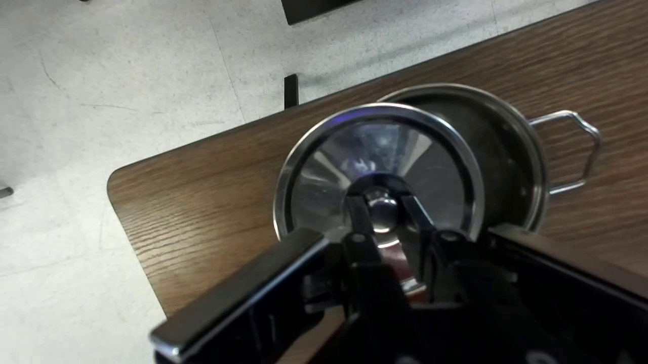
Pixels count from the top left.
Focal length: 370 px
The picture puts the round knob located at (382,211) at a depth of 16 cm.
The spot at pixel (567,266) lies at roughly 11 cm from the camera.
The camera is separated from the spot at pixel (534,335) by 8 cm.
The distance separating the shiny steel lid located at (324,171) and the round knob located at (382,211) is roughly 4 cm.
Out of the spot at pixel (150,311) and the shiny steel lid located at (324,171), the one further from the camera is the spot at pixel (150,311).
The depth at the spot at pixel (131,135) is 98 cm.
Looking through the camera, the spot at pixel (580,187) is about 19 cm away.
